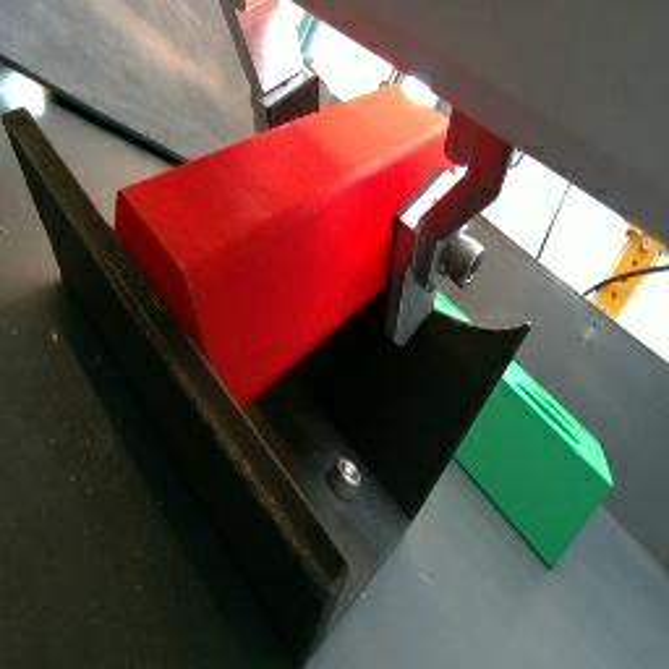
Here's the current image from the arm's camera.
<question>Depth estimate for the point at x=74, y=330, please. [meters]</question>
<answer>It's 0.122 meters away.</answer>
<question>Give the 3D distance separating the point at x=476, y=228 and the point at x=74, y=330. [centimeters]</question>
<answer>They're about 54.5 centimeters apart.</answer>
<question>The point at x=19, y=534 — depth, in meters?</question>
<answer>0.074 meters from the camera.</answer>
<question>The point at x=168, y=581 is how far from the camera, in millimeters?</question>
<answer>Approximately 85 millimeters.</answer>
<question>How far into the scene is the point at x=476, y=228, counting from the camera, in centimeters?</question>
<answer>The point at x=476, y=228 sits about 57.2 centimeters away.</answer>
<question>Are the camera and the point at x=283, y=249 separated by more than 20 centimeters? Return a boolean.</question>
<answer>false</answer>
